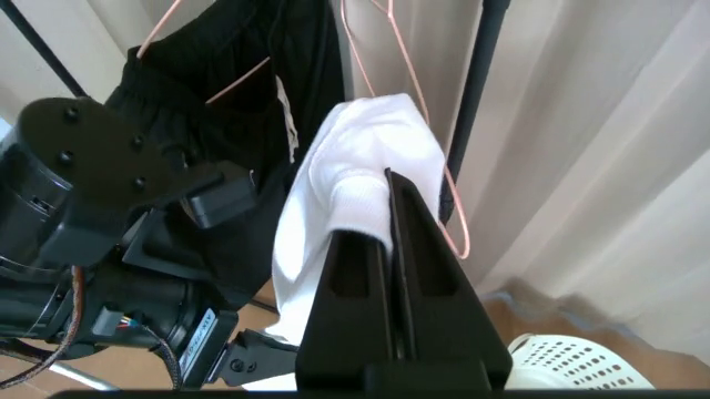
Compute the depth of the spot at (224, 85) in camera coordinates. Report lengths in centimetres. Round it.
Roughly 52 cm
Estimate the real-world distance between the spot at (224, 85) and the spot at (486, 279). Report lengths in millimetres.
Roughly 983 mm
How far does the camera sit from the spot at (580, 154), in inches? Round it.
Roughly 25 in
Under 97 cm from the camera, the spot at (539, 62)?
Yes
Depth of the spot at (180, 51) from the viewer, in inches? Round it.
Roughly 18 in
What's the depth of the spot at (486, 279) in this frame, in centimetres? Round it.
Roughly 116 cm
